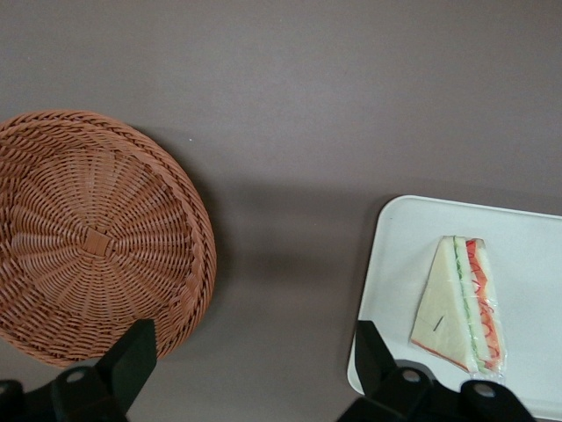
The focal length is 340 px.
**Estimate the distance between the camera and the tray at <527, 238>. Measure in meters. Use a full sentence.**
The distance between the lens and the tray at <527, 238> is 0.398 m.

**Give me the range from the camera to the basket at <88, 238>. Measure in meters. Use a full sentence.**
The camera's distance to the basket at <88, 238> comes out to 0.398 m.

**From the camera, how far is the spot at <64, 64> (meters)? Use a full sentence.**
The camera's distance to the spot at <64, 64> comes out to 0.369 m.

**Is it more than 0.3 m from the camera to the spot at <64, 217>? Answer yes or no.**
yes

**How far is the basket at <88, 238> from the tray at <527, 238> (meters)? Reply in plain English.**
Straight-line distance, the basket at <88, 238> to the tray at <527, 238>: 0.516 m.

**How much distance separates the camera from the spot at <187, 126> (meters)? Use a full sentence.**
Seen from the camera, the spot at <187, 126> lies at a depth of 0.380 m.

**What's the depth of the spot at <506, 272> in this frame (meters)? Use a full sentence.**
Seen from the camera, the spot at <506, 272> lies at a depth of 0.407 m.

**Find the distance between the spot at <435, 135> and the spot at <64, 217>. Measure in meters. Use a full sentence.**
Going straight from the spot at <435, 135> to the spot at <64, 217> covers 0.433 m.

